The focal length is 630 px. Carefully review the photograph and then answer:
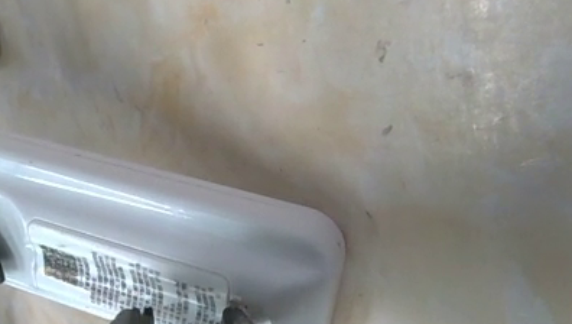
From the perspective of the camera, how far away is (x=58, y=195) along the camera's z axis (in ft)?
0.497

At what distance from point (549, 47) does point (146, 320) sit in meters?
0.093

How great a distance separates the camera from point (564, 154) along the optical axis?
10.9 cm

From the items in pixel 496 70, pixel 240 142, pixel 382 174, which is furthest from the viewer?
pixel 240 142

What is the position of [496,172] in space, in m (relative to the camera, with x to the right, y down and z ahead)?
(0.037, 0.002, 0.118)

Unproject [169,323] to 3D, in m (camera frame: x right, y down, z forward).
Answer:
(-0.030, 0.041, 0.154)

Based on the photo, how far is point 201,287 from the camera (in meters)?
0.148

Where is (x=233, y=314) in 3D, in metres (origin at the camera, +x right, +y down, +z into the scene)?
(-0.011, 0.033, 0.132)

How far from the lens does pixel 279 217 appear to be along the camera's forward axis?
144 mm

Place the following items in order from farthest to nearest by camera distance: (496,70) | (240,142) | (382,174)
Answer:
(240,142)
(382,174)
(496,70)

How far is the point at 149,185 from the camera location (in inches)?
5.91

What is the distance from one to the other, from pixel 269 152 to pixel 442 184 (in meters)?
0.049

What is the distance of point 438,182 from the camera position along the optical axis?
5.00 inches

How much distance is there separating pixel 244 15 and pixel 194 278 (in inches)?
2.51

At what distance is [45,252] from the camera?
0.158 meters

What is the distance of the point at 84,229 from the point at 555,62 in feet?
0.355

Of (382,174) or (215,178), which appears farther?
(215,178)

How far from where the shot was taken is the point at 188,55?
0.174 metres

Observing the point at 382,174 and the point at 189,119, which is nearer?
the point at 382,174

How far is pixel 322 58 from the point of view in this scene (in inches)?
5.49

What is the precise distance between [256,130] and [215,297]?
0.143 ft

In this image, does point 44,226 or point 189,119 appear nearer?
point 44,226
